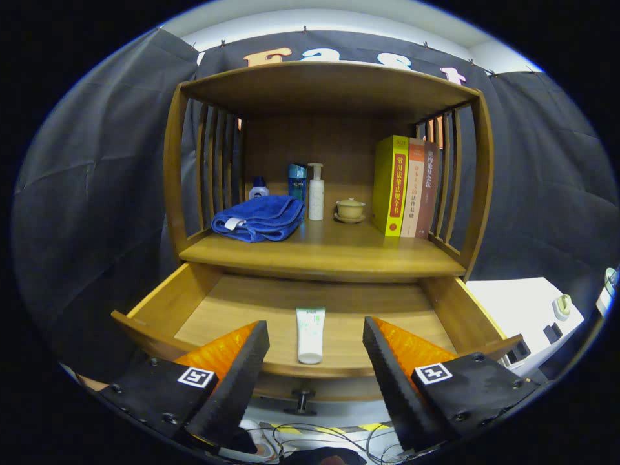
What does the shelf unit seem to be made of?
Brown wood
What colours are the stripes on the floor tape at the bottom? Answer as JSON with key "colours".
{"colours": ["yellow", "black"]}
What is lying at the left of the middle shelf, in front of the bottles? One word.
Towel
Out of point [424, 223] and the wooden drawer located at [169, 304], which is closer in?
Point [424, 223] and the wooden drawer located at [169, 304] differ in depth, and the closer of them is the wooden drawer located at [169, 304].
